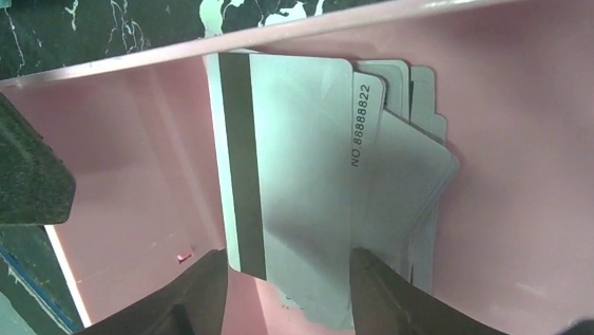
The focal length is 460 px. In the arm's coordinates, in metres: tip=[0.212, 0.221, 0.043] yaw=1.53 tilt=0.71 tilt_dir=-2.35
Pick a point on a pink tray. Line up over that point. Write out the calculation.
Pink tray: pixel (580, 54)
Where the gripper would land: (293, 235)
Offset right in the picture ≈ 0.073 m
Offset up in the picture ≈ 0.064 m
Picture right, in the arm's axes = (cos(yaw), sin(yaw)) = (cos(1.53), sin(1.53)) = (0.041, 0.999)
Picture up, in the arm's axes = (-sin(yaw), cos(yaw)) = (-0.999, 0.041)
Move = offset right × picture right + offset up × picture up = 0.073 × (0.041, 0.999) + 0.064 × (-0.999, 0.041) = (-0.061, 0.076) m
Target = tip + move = (0.212, 0.221) + (-0.061, 0.076) = (0.151, 0.297) m
Distance to move = √((-0.061)² + 0.076²) = 0.097 m
Lined up before moving (within 0.02 m)? 0.097 ≥ 0.02, so no
